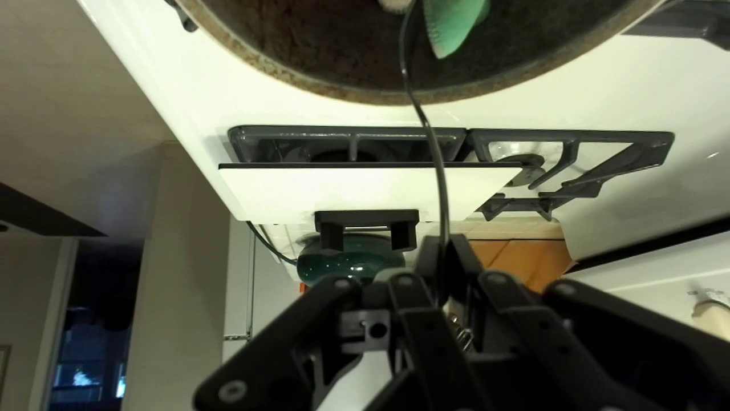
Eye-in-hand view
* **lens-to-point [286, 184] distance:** 0.438 m.
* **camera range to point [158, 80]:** 0.313 m.
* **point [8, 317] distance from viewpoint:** 4.268 m.
